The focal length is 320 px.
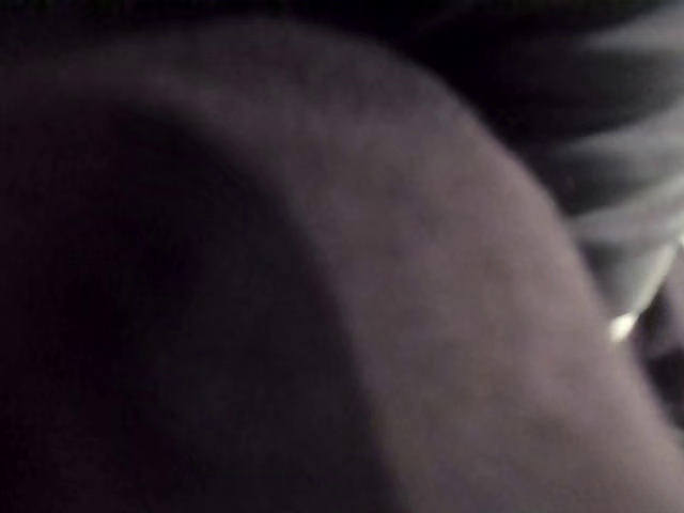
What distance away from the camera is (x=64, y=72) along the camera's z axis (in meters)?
0.024

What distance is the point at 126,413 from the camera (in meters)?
0.022

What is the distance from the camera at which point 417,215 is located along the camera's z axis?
0.99 inches

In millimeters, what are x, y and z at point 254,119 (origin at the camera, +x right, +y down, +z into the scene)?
(-7, -11, 24)

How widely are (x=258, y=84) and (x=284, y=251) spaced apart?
1.3 cm

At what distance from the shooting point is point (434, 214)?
0.025 metres

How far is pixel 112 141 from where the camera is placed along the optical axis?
0.077ft

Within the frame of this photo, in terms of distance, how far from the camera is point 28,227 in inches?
0.83

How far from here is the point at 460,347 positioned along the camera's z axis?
2.3 centimetres

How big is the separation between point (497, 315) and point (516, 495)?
0.43 inches

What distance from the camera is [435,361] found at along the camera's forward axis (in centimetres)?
2.2

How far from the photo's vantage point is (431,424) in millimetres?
20

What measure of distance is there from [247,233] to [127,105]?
0.47 inches

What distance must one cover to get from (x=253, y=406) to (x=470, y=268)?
0.017 meters

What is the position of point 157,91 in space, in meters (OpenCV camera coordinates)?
(-0.014, -0.012, 0.023)

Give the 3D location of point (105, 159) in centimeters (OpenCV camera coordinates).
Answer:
(-1.8, -0.8, 2.4)
